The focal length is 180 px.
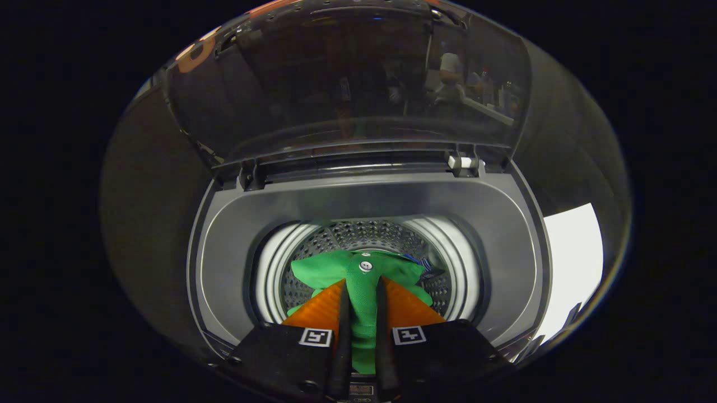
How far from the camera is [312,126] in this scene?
0.485 feet

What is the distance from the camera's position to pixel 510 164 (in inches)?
6.30

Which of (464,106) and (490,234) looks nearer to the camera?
(464,106)

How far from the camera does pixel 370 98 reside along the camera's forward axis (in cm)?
12.5

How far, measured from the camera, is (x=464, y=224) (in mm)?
210

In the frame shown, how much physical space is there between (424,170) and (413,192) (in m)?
0.03

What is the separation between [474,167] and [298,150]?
0.18m

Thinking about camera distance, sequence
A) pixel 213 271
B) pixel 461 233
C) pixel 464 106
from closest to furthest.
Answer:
pixel 464 106
pixel 213 271
pixel 461 233

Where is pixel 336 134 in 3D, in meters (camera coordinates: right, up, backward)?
(-0.025, 0.079, -0.155)

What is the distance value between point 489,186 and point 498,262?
99mm

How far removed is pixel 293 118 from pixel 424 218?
0.663 ft

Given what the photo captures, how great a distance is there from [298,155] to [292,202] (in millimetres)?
59

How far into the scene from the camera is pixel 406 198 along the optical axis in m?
0.19

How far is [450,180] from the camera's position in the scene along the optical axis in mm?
162

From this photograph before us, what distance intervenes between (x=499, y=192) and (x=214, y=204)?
0.32 meters

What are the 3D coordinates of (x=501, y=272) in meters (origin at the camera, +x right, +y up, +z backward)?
(0.154, -0.081, -0.150)

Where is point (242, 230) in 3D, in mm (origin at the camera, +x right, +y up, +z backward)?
(-153, -31, -195)

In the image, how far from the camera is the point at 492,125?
132mm

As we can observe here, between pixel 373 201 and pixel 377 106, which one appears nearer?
pixel 377 106

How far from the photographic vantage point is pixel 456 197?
0.589ft

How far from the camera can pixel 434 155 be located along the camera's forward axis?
6.79 inches

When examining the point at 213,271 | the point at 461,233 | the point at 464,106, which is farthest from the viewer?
the point at 461,233
